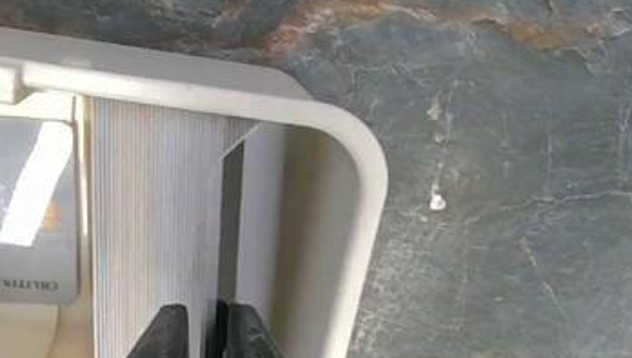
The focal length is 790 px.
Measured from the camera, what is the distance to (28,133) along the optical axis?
7.12 inches

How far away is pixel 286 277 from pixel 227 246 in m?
0.02

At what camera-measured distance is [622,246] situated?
0.23 metres

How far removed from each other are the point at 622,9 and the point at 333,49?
71 mm

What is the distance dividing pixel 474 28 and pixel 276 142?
68mm

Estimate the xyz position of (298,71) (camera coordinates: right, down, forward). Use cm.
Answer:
(-0.5, -2.7, 20.4)

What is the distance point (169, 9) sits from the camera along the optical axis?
197 mm

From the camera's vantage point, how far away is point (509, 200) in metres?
0.22

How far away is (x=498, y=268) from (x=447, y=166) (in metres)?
0.03

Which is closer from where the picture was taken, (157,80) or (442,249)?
(157,80)

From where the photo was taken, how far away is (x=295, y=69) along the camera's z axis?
0.669ft

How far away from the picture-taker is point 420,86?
20.8 cm

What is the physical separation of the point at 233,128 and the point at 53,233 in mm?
64

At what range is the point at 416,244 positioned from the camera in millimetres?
222

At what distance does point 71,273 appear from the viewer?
19.0 cm

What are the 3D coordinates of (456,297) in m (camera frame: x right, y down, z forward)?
(0.039, 0.034, 0.228)

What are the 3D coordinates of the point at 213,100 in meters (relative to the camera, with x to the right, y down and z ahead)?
(-0.018, -0.014, 0.138)

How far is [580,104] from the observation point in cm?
21.3

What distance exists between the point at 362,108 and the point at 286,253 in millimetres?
51
